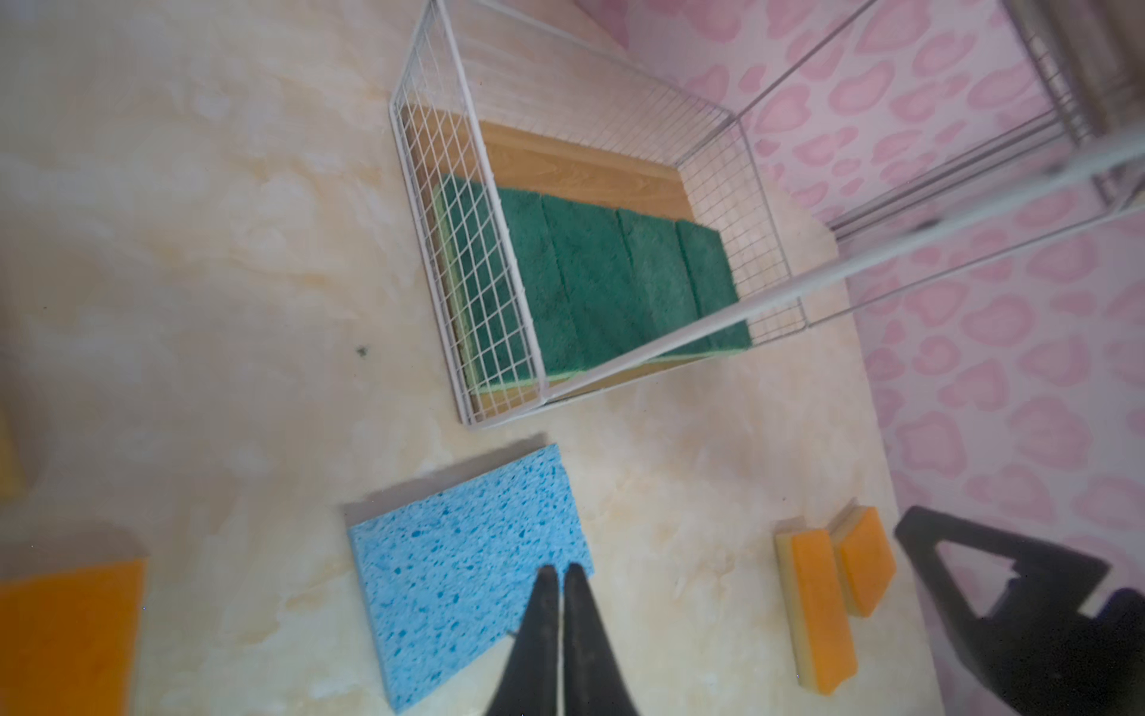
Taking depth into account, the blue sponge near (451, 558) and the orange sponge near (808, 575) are 0.335 metres apart.
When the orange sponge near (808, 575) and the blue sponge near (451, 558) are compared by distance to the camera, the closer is the blue sponge.
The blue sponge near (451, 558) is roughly 0.075 metres across.
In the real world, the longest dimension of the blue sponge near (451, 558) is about 0.116 metres.
